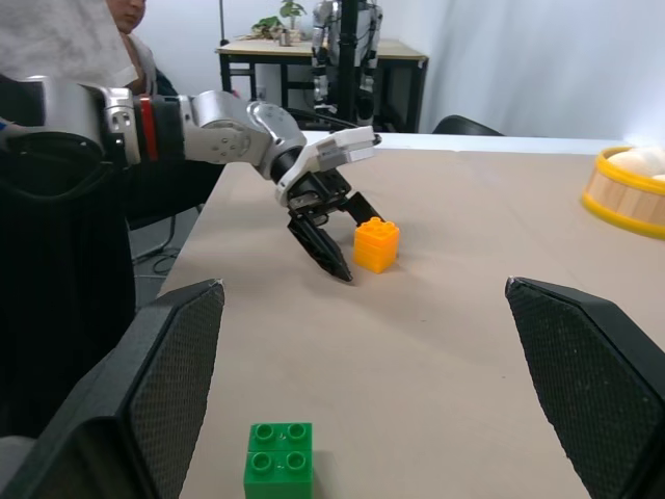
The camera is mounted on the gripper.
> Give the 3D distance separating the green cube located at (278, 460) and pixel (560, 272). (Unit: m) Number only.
0.344
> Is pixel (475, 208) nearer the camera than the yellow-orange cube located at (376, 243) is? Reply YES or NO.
NO
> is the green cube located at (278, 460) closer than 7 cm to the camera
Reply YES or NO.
NO
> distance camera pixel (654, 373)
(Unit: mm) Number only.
61
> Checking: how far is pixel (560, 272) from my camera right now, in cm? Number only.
40.5
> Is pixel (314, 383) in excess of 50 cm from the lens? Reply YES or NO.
NO
